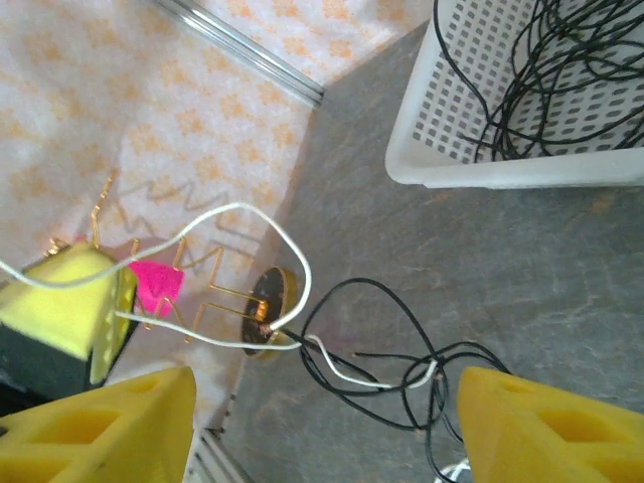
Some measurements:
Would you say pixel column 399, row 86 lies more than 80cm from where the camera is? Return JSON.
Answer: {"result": false}
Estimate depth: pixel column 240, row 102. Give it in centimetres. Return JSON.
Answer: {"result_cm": 80.2}
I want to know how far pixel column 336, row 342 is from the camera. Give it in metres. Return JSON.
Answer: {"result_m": 0.497}
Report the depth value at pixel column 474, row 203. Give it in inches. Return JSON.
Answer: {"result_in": 15.4}
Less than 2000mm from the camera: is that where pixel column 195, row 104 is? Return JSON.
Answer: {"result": true}
